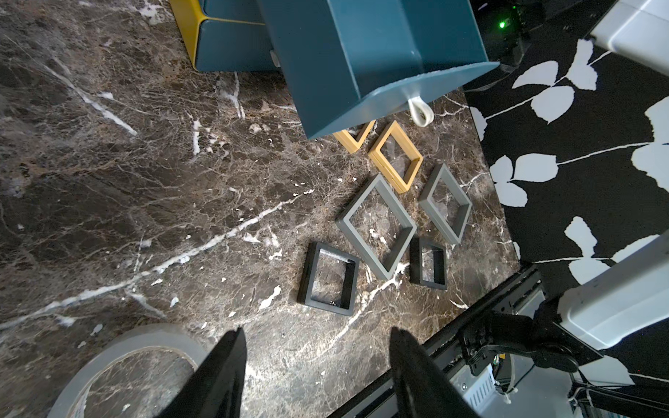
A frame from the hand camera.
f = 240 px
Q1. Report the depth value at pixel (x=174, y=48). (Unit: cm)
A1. 26.6

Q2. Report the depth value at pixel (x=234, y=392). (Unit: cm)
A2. 7.2

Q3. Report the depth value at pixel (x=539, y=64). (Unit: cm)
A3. 61.8

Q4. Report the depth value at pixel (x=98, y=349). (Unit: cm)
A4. 18.8

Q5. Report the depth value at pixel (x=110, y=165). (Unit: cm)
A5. 21.4

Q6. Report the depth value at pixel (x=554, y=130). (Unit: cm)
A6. 61.6

